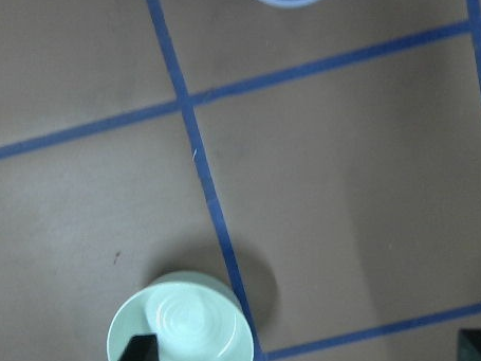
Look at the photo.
What's the spacing between the jaw tips and the mint-green bowl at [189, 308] in cm? No need to be exact. Number only. Answer: 30
